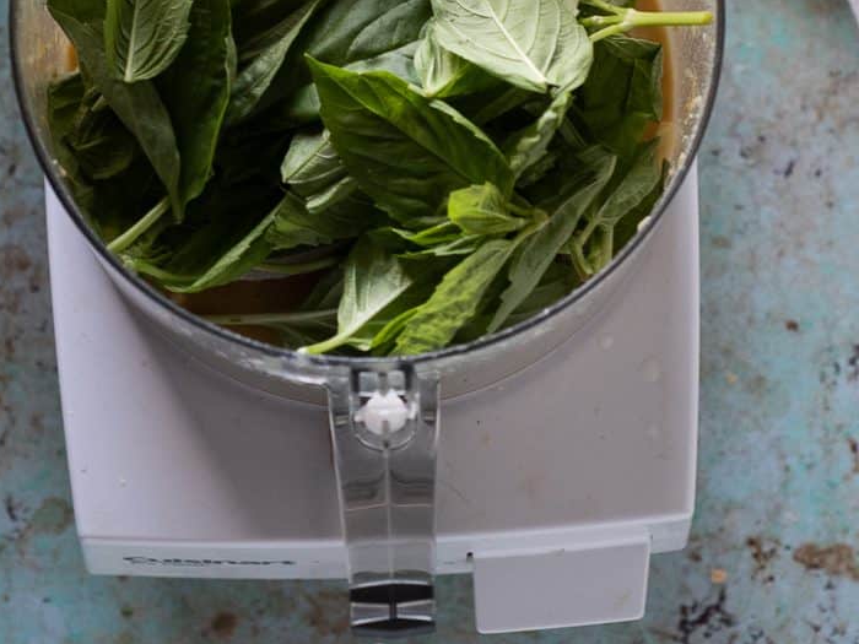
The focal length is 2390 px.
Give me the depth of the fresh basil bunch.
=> About 65.4 cm
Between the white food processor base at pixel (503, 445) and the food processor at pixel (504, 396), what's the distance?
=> About 1.5 cm
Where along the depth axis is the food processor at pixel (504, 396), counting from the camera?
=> About 73.4 cm
